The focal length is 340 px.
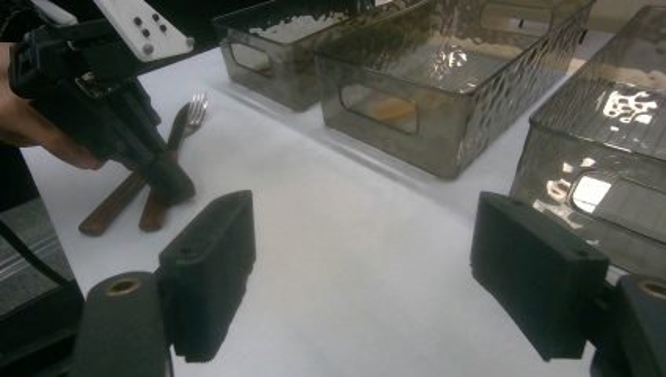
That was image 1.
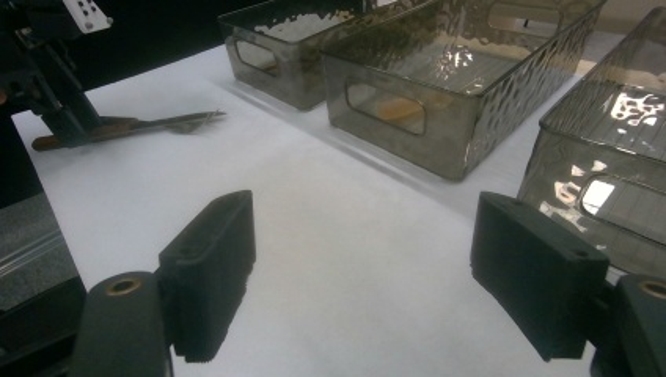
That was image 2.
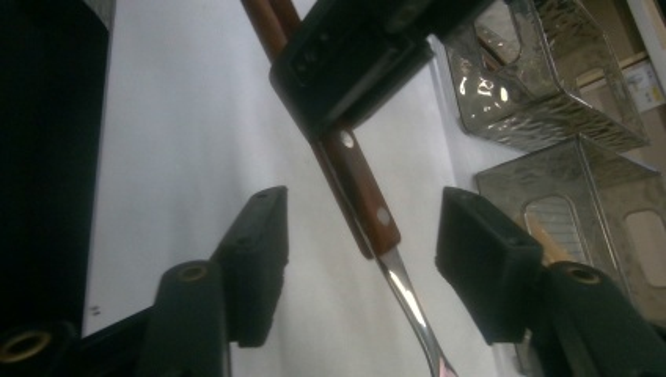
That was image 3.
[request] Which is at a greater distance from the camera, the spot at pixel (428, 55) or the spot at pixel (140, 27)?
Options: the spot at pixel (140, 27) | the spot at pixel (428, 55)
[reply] the spot at pixel (140, 27)
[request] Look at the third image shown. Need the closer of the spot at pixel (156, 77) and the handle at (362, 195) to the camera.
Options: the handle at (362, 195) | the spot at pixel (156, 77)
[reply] the handle at (362, 195)
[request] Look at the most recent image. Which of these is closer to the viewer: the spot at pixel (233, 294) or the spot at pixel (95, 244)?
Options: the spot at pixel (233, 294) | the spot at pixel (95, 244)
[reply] the spot at pixel (233, 294)
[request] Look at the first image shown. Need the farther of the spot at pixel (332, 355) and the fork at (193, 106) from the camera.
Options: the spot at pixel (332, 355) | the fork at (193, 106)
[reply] the fork at (193, 106)
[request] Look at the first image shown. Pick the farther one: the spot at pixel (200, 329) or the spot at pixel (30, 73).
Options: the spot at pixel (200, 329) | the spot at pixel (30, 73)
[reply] the spot at pixel (30, 73)
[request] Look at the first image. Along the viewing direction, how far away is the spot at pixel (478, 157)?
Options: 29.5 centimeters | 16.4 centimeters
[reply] 29.5 centimeters
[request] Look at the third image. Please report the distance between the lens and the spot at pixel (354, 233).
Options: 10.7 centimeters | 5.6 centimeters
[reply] 10.7 centimeters
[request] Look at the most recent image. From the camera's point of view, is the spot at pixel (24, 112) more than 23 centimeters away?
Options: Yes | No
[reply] No
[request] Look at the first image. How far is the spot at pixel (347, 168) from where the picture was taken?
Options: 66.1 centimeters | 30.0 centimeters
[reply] 30.0 centimeters
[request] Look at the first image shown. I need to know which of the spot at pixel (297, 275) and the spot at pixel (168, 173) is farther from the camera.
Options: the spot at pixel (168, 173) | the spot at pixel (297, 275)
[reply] the spot at pixel (168, 173)
